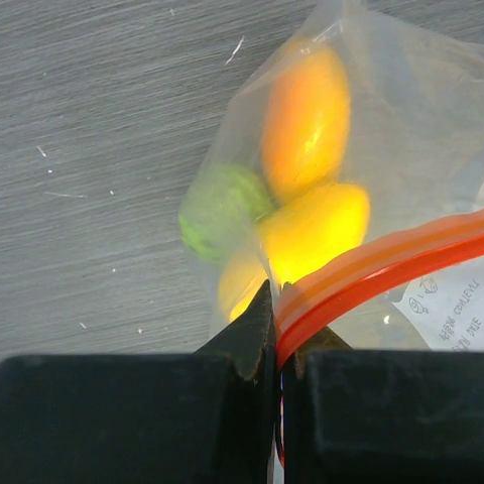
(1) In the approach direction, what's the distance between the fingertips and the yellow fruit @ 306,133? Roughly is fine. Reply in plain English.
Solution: The yellow fruit @ 306,133: 18 centimeters.
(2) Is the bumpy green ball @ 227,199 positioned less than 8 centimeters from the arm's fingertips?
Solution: no
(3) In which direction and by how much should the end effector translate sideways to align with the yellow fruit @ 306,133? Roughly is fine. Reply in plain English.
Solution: That's 2 centimeters to the right.
